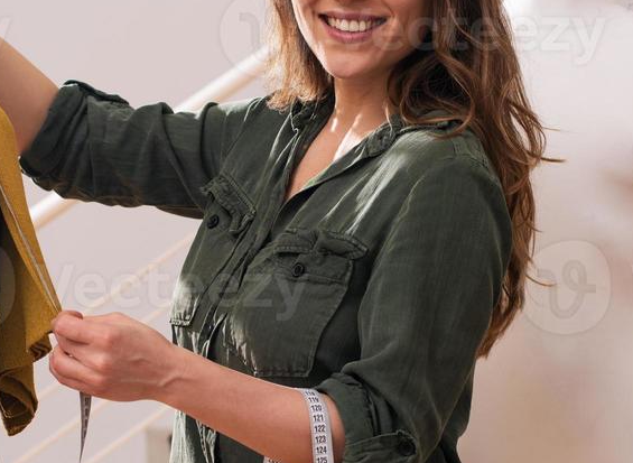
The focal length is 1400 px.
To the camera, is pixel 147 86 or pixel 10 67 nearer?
pixel 10 67

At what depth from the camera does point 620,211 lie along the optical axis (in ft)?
7.10

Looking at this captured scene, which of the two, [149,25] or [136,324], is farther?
[149,25]

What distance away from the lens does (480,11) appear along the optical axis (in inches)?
65.2

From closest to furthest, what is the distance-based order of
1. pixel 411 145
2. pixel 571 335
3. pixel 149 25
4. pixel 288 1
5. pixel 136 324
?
pixel 136 324
pixel 411 145
pixel 288 1
pixel 571 335
pixel 149 25

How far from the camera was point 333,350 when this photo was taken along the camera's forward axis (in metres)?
1.53

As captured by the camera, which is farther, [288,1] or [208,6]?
[208,6]

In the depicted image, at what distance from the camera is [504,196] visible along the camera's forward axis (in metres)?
1.56

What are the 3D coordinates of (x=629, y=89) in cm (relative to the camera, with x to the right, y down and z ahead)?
(48, -22, 217)

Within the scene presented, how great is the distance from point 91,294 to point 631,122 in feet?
9.07

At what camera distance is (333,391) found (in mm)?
1402

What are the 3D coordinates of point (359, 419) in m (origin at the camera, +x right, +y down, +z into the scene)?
(0.04, 0.19, 1.39)

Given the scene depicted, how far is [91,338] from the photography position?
129cm

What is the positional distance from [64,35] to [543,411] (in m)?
2.94

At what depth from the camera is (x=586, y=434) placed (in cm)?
215

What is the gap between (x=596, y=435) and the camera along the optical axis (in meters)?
2.14

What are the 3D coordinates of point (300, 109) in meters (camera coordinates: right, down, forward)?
(-0.02, -0.15, 1.78)

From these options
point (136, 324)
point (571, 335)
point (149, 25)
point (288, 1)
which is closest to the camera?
point (136, 324)

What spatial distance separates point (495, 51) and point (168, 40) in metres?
3.21

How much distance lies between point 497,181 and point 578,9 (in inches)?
33.0

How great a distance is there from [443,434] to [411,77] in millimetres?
411

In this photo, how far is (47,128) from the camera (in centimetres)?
176

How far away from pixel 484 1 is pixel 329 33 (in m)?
0.19
